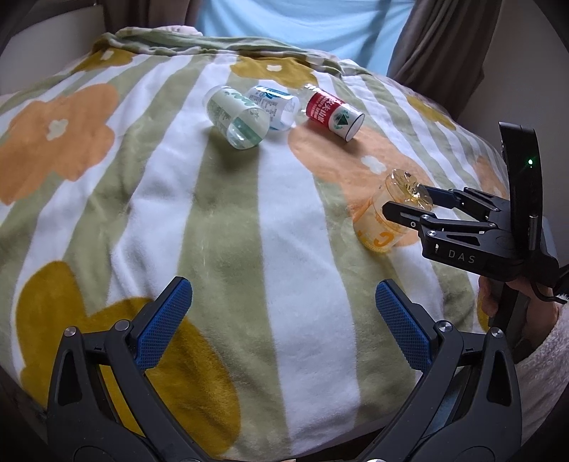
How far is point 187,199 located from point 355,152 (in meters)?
0.278

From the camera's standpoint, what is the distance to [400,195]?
0.637 feet

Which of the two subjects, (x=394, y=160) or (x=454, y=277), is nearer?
(x=454, y=277)

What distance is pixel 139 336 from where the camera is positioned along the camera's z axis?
0.062 meters

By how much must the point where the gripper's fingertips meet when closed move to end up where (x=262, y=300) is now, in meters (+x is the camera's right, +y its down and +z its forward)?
(-0.017, 0.033, 0.056)

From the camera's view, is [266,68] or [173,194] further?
[266,68]

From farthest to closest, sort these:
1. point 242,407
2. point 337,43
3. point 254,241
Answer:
point 337,43, point 254,241, point 242,407

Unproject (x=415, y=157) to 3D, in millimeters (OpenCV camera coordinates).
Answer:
(287, -141, 393)

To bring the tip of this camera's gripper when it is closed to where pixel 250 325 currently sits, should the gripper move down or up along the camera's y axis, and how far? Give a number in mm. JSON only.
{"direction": "down", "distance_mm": 51}

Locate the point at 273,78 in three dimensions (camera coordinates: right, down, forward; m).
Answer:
(-0.022, -0.377, 0.480)

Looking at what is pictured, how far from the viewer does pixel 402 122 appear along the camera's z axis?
0.487m

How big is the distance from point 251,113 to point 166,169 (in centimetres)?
13.5

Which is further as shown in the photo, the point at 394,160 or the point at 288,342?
the point at 394,160

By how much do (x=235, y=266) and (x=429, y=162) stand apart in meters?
0.462

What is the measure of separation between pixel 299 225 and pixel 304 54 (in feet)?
2.115

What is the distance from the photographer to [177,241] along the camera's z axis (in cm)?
20.2

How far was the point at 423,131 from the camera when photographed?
1.618 ft

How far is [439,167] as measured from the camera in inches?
15.98

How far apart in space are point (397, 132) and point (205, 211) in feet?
1.541

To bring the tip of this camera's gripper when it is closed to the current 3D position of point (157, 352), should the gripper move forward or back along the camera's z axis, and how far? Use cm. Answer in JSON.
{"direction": "back", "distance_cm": 6.1}

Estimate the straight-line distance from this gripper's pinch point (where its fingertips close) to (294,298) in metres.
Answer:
0.069

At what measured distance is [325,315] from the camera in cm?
18.4

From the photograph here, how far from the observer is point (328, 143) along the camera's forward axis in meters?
0.345

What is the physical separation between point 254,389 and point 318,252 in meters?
0.147

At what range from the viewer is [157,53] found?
425 mm

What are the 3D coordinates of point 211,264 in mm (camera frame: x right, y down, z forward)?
(-67, 39, 197)

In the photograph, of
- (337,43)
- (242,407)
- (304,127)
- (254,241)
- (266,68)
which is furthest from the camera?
(337,43)
